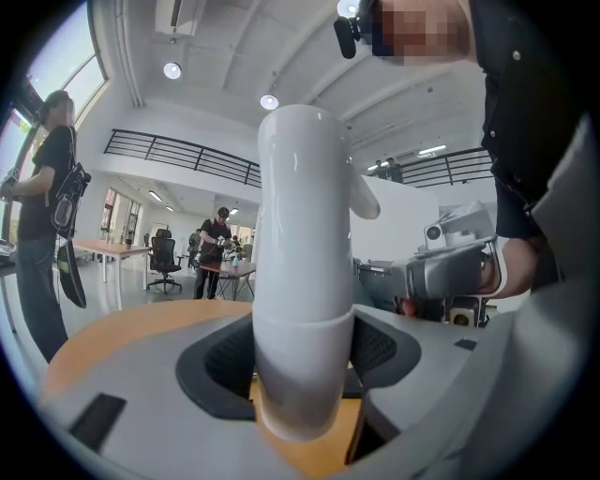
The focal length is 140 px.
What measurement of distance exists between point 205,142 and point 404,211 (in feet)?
23.520

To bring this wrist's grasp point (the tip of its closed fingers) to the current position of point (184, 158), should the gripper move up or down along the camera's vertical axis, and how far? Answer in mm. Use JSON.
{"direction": "up", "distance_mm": 3019}

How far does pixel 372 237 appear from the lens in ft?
10.153

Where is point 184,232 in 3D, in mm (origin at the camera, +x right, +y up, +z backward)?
(-8130, 297, -8379)

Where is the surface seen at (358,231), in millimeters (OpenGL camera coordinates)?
(1515, 132, -3428)

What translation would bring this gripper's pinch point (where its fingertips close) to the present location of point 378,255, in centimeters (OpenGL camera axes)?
(177.8, -38.2, -281.3)

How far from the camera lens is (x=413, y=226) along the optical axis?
2.403 metres

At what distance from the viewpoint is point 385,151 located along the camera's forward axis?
7257 millimetres

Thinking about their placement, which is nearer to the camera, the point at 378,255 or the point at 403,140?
the point at 378,255

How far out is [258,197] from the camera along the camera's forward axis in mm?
5773

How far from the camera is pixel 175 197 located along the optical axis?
5.906m

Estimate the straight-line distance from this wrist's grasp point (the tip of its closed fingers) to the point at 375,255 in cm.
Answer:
337.4

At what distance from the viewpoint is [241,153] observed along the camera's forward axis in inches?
213.23

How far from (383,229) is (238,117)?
720.9cm

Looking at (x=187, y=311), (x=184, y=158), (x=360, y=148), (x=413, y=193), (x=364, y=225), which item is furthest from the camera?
(x=360, y=148)

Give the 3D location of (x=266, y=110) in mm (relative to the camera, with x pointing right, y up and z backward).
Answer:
(-1493, 5835, -5141)

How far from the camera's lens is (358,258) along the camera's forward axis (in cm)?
330.3

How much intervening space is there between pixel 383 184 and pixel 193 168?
6268 mm

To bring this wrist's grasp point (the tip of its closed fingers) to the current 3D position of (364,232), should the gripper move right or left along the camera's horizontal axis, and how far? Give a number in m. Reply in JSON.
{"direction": "right", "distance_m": 1.596}

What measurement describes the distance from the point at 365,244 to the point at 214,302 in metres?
3.224

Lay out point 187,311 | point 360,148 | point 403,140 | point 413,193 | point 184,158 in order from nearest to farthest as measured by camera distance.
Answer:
point 187,311 → point 413,193 → point 184,158 → point 403,140 → point 360,148

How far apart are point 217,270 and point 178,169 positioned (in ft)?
15.537

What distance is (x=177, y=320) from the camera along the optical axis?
59.0 cm

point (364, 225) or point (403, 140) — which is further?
point (403, 140)

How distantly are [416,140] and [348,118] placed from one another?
4.193 metres

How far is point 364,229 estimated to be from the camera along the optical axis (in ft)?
10.845
